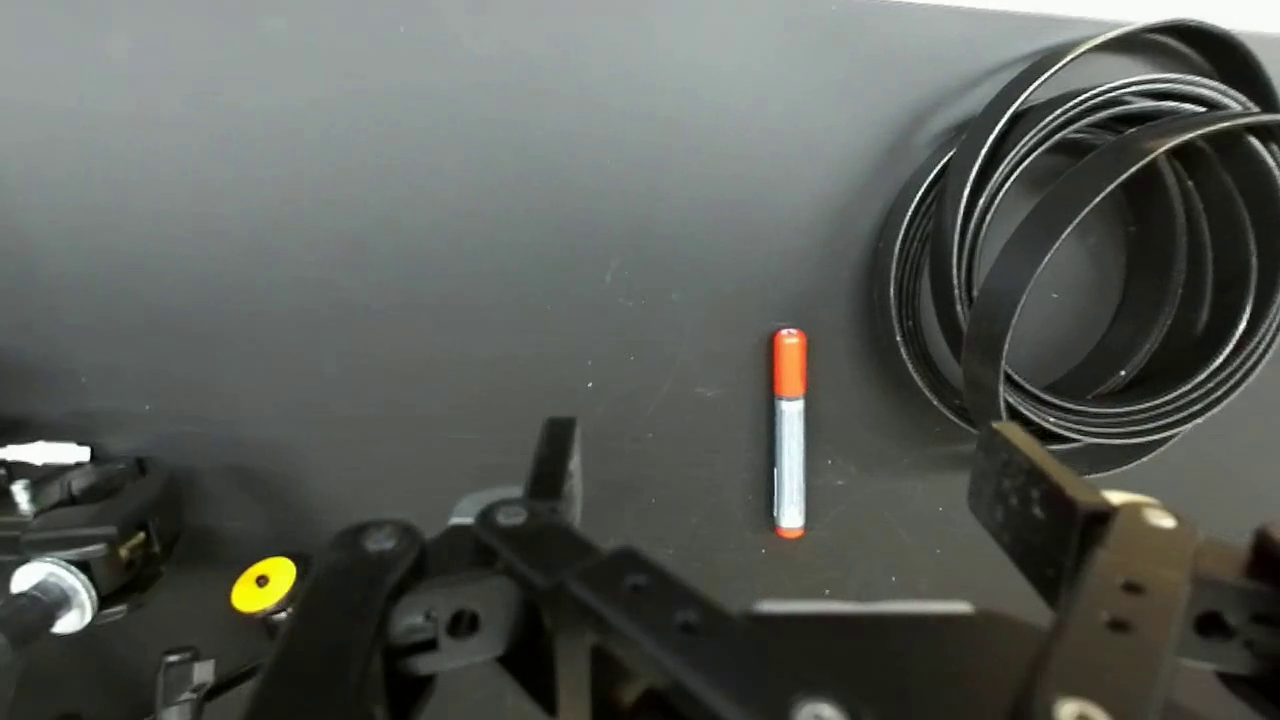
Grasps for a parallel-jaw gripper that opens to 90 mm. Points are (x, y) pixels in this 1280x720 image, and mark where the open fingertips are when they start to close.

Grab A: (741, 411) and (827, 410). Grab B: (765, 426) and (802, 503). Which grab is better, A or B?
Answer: A

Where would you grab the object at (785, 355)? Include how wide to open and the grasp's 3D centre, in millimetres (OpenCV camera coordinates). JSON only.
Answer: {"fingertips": [[755, 434], [814, 428]], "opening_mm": 37, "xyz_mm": [85, 41, 443]}

